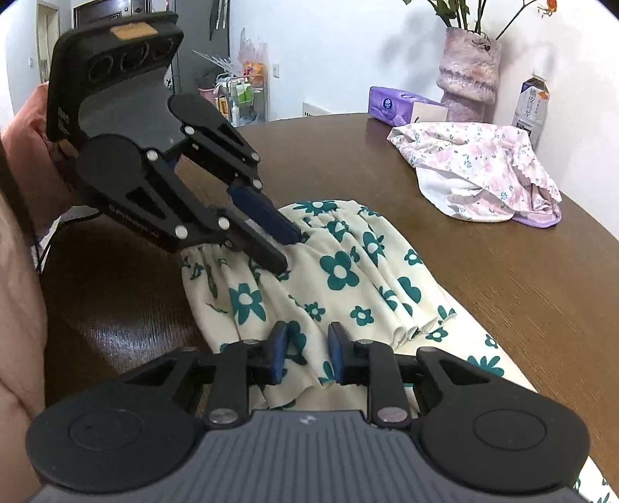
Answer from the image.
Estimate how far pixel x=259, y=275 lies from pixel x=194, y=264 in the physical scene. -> 4.5 cm
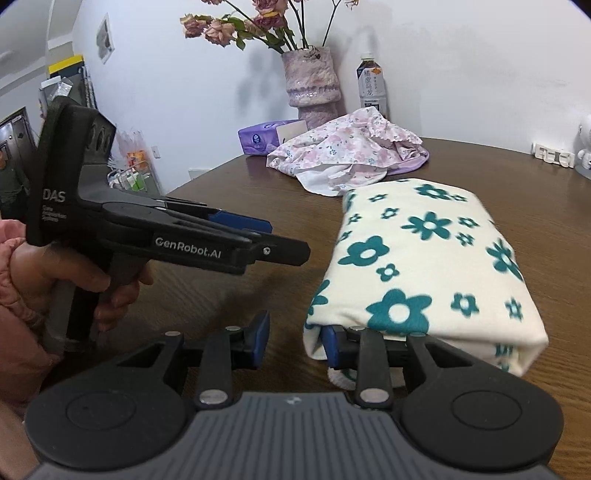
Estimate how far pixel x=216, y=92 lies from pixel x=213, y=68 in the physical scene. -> 10.0 cm
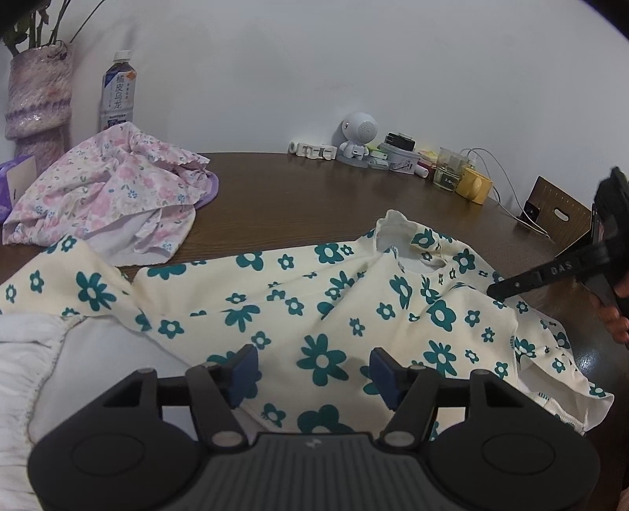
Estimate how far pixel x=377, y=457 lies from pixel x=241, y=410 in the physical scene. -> 10.2 cm
